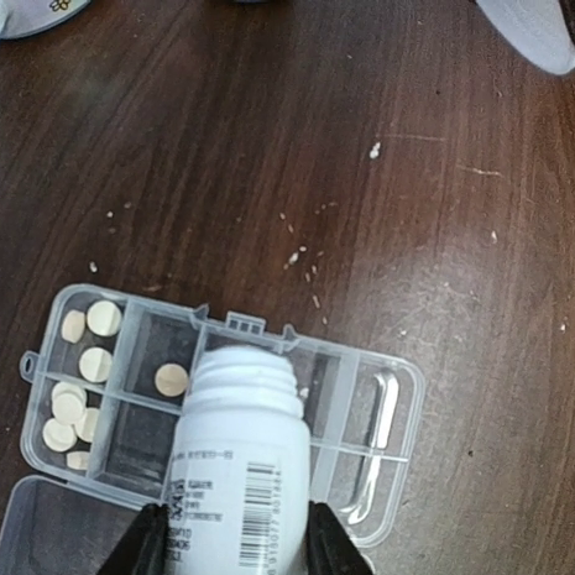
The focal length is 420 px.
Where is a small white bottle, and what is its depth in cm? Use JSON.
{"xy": [239, 472], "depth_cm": 7.8}
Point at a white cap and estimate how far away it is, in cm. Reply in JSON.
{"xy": [538, 34], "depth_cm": 4.3}
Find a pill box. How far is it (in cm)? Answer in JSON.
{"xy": [68, 513], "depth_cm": 13.5}
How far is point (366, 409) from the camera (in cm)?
14.2
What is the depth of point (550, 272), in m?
0.15
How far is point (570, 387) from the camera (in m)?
0.14
